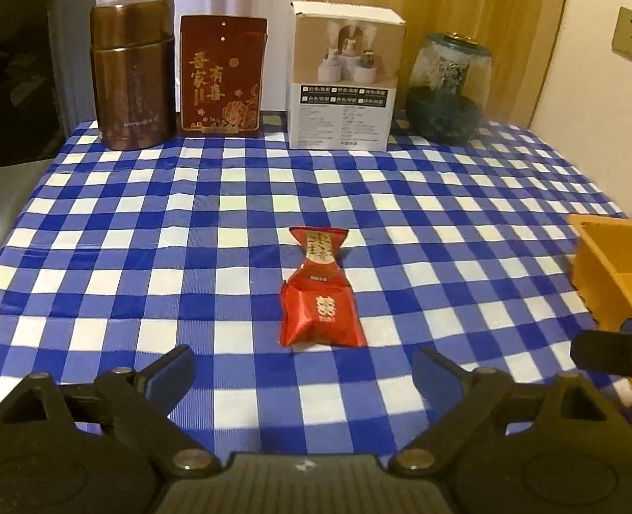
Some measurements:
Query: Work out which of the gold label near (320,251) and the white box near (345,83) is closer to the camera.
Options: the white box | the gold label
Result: the gold label
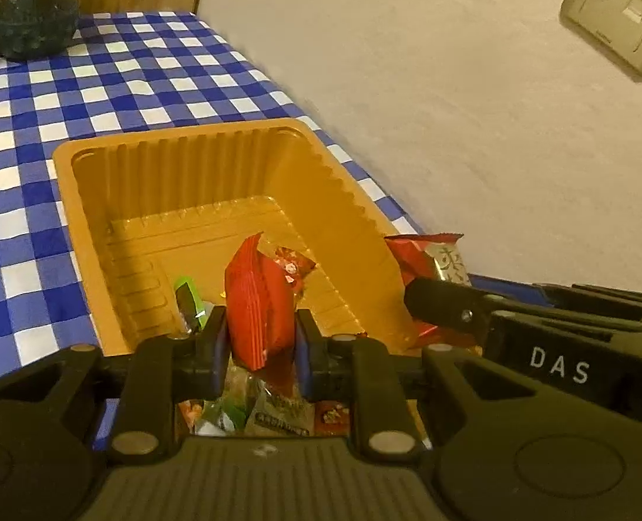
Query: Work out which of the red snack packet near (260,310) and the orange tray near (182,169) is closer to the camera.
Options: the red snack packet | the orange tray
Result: the red snack packet
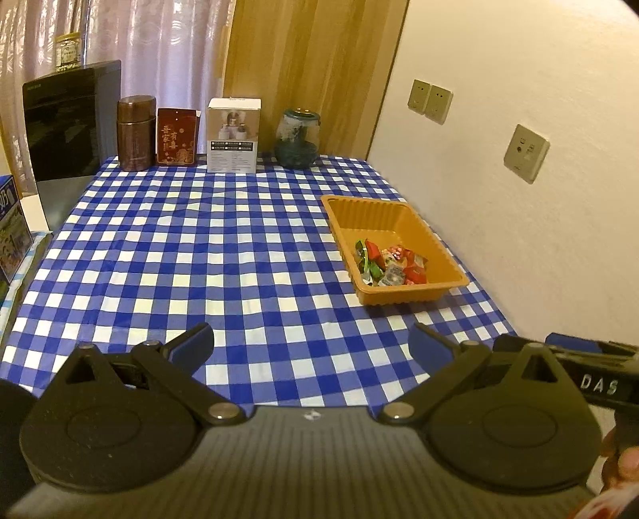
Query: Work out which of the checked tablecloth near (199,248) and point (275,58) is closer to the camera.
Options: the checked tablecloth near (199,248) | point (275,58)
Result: the checked tablecloth near (199,248)
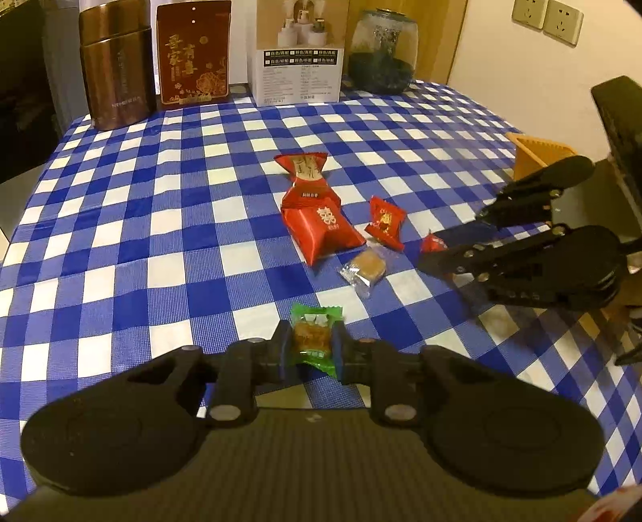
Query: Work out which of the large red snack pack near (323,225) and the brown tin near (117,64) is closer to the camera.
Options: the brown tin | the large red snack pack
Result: the large red snack pack
